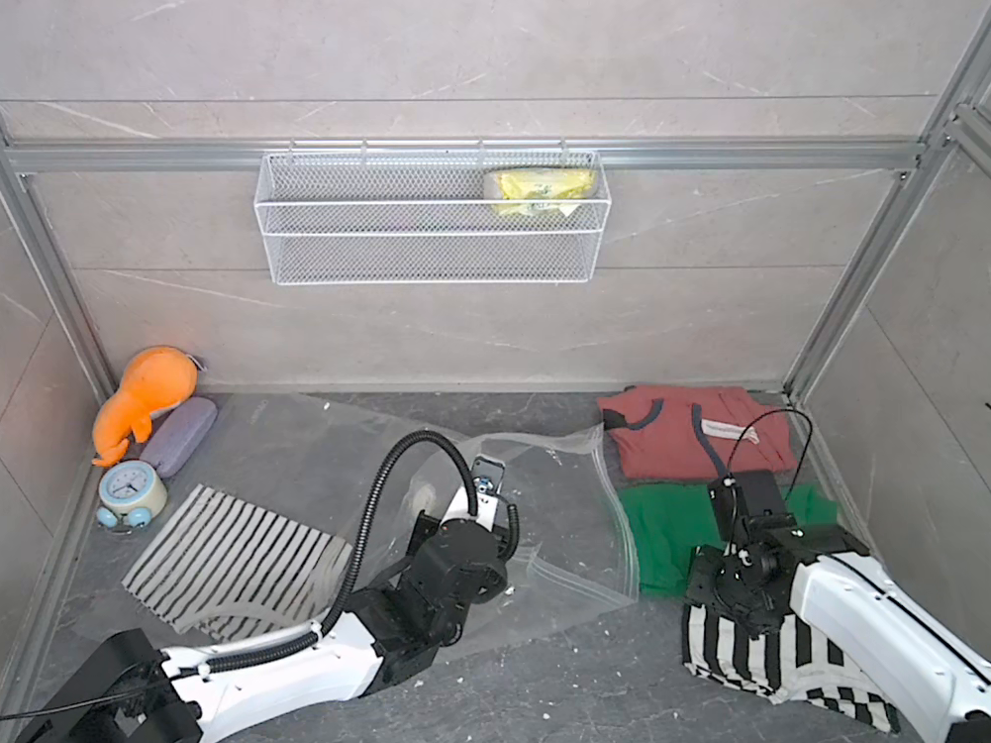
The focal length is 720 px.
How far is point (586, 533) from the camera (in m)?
1.042
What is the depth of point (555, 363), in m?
1.250
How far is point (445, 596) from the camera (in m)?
0.632
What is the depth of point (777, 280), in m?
1.114
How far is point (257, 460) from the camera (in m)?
1.132
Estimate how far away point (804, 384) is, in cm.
124.4
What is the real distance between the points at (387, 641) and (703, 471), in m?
0.689
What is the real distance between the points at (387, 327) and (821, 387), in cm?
75.4
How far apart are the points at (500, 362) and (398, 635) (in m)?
0.704
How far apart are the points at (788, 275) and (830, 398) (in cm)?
24.7
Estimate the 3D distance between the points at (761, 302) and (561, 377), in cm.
33.4
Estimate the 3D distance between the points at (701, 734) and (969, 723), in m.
0.457
